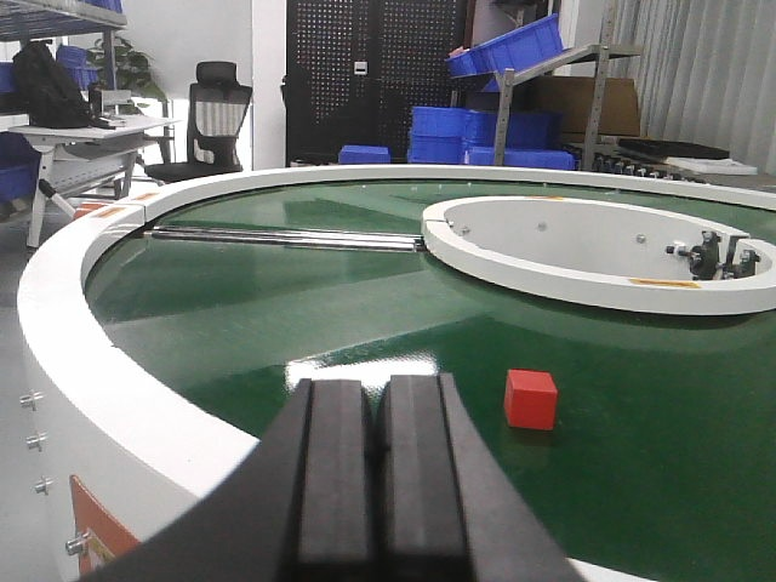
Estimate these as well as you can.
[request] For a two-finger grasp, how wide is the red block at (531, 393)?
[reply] I'd estimate 4.0 centimeters.
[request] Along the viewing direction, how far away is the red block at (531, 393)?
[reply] 48.4 centimeters from the camera.
